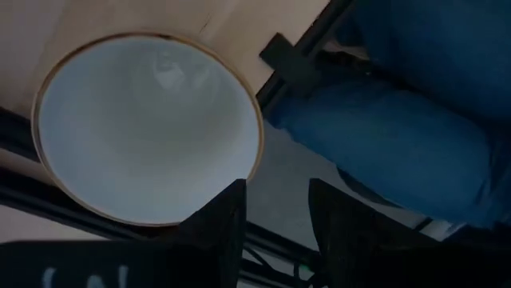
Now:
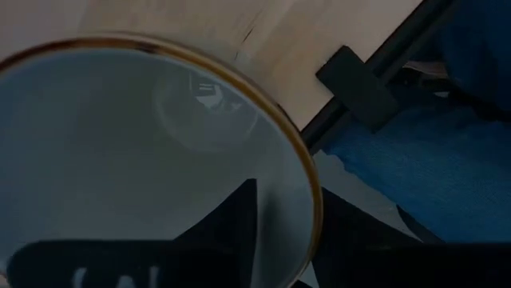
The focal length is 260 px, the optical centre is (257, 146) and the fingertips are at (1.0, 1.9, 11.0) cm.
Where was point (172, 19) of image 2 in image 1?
[143, 14]
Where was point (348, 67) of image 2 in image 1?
[282, 49]
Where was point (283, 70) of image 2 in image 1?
[235, 52]
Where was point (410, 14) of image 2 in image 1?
[325, 7]
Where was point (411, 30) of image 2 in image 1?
[325, 21]
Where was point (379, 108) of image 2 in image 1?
[308, 79]
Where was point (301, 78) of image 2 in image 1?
[249, 57]
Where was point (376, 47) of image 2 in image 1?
[302, 33]
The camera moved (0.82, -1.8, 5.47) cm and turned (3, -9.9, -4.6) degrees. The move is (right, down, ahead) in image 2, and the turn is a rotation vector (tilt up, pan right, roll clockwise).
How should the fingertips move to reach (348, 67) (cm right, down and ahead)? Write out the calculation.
Same point in image 1: (282, 49)
Lens distortion: small
Without the rotation = (282, 49) rotated by (-3, 9.9, 4.6) degrees = (335, 65)
Disparity in x = 335 - 348 = -13 px
Pixels from centre = 335 - 257 = 78 px
Depth = (focal length * move right - pixels from centre * move ahead) / disparity = (260 * 0.82 - 78 * 5.47) / (-13) = (213.2 - 426.66) / (-13) = -213.46 / (-13) = 16.4 cm
Right of the camera = (x - centre x) * depth / focal length = (348 - 257) * 16.4 / 260 = 5.7 cm
Down from the camera = (y - centre y) * depth / focal length = (67 - 146) * 16.4 / 260 = -5.0 cm
From the fingertips = (right, down, depth) - fingertips = (5.7, -5.0, 16.4) - (1.0, 1.9, 11.0) = (4.7, -6.9, 5.4) cm
Is that point where the fingertips would close? no
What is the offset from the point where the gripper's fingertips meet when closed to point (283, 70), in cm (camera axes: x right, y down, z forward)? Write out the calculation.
Same point in image 1: (235, 52)
Lens distortion: small
Without the rotation = (235, 52) rotated by (-3, 9.9, 4.6) degrees = (287, 67)
Disparity in x = 287 - 283 = 4 px, too small to triangulate
Depth by eye: about 17.8 cm
Right of the camera = (x - centre x) * depth / focal length = (283 - 257) * 17.8 / 260 = 1.8 cm
Down from the camera = (y - centre y) * depth / focal length = (70 - 146) * 17.8 / 260 = -5.2 cm
From the fingertips = (right, down, depth) - fingertips = (1.8, -5.2, 17.8) - (1.0, 1.9, 11.0) = (0.8, -7.1, 6.8) cm
Is that point where the fingertips would close? no
